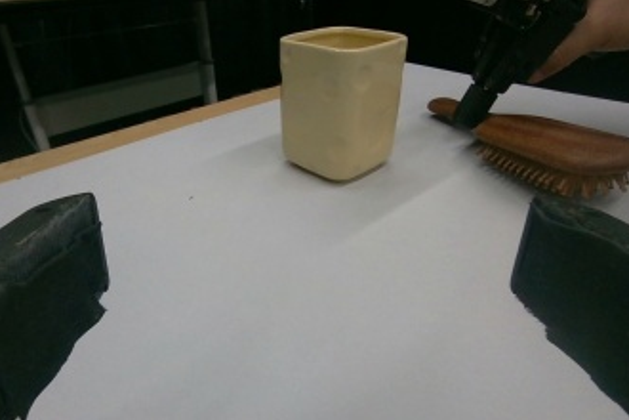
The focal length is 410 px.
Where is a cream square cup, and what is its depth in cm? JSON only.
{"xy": [340, 60], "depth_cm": 29.3}
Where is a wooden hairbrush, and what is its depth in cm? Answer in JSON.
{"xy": [572, 159], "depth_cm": 30.5}
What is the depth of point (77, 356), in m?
0.209
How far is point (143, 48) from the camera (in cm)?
186.7
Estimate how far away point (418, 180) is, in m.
0.358
